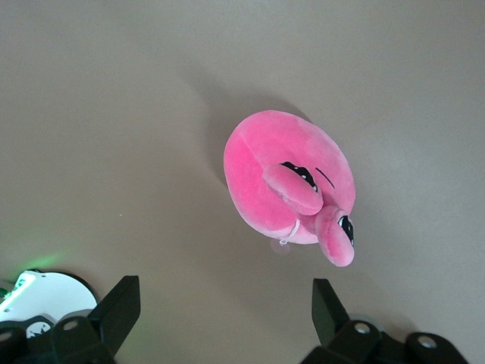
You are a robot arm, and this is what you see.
**How wide is the pink toy, so I know how far to open the claw? I need it in centimeters. Answer in a sentence.**
The true width of the pink toy is 17.4 cm.

